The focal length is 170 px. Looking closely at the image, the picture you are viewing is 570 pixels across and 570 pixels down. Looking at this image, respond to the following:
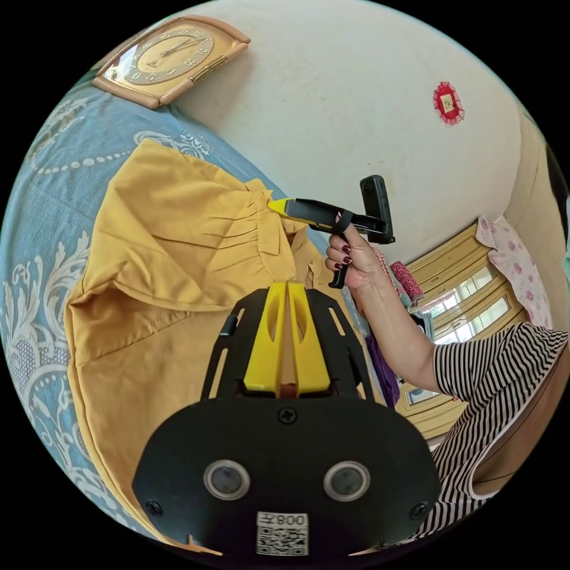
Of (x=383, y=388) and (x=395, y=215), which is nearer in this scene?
(x=383, y=388)

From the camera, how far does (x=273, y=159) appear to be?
85.5 centimetres

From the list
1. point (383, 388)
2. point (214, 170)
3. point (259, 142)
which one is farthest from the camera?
point (383, 388)

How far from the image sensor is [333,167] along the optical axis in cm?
96.0

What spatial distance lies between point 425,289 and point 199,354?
9.766ft

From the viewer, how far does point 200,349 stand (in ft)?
0.68

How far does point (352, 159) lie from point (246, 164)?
754 millimetres

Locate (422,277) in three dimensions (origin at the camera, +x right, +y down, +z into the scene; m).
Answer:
(2.204, -0.205, 2.177)

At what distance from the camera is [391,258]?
215.9cm

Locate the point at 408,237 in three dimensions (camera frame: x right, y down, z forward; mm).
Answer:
(1645, -704, 1831)

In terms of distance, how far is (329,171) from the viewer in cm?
98.7

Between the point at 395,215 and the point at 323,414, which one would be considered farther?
the point at 395,215

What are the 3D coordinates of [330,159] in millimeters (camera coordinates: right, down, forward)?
(299, -885, 908)

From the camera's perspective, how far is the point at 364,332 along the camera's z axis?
43.59 inches

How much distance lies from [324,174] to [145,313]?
127.5cm

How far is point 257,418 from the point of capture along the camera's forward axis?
4.6 centimetres

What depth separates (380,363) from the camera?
1.08m

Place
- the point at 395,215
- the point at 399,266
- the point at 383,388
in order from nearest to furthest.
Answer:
the point at 383,388
the point at 395,215
the point at 399,266

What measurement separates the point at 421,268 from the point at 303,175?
8.158 ft

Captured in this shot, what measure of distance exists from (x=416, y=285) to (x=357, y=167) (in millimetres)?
1520

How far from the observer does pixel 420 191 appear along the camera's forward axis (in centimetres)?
119.1

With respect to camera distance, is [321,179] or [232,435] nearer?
[232,435]

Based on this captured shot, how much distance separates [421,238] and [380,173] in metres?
1.51
